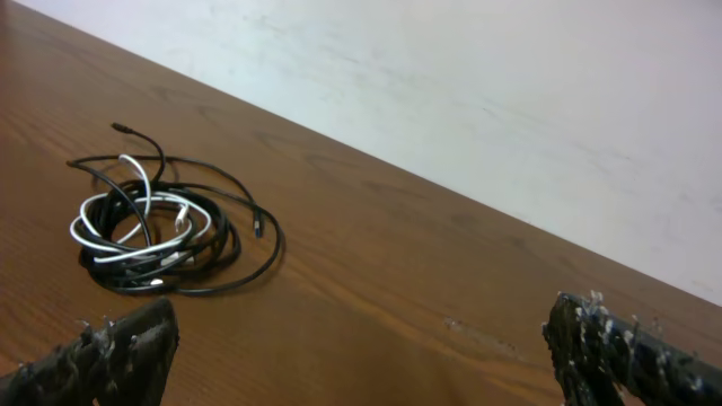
Of the spot at x=487, y=282 and the spot at x=229, y=78, the lower depth value goes to the spot at x=487, y=282.
Comparing the spot at x=396, y=156 and the spot at x=432, y=43, the smaller distance from the camera belongs to the spot at x=432, y=43.
The spot at x=621, y=168 lies at roughly 52.2 centimeters from the camera.
The depth of the spot at x=348, y=134 is 64.0 centimeters.
The spot at x=652, y=171 appears at a camera distance of 51.2 centimeters.
The distance from the spot at x=487, y=282 to the spot at x=432, y=43 is 34.9 centimeters.
